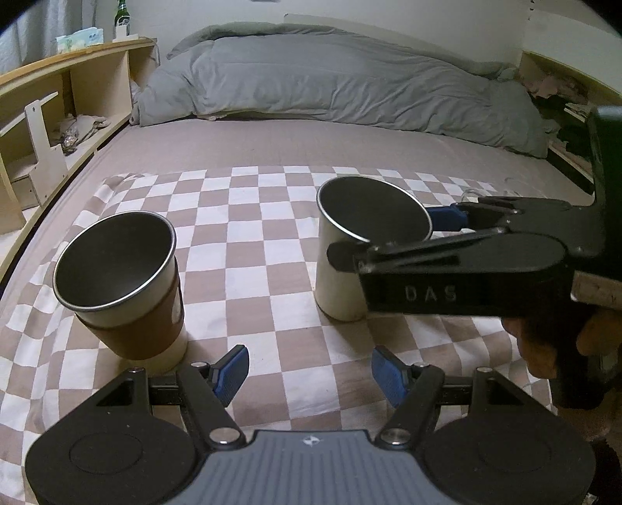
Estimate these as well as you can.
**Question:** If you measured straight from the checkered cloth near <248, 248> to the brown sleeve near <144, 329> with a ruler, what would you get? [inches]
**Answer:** Around 6.7 inches.

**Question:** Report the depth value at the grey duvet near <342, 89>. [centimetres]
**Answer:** Looks like 83.6 centimetres.

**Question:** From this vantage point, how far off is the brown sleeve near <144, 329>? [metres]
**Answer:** Maybe 0.146 metres.

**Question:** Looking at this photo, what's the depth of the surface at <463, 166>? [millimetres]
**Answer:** Roughly 770 millimetres from the viewpoint.

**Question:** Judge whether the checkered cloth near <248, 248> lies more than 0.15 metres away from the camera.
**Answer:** yes

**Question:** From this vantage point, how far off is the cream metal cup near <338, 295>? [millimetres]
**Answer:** The camera is 219 millimetres from the cream metal cup near <338, 295>.

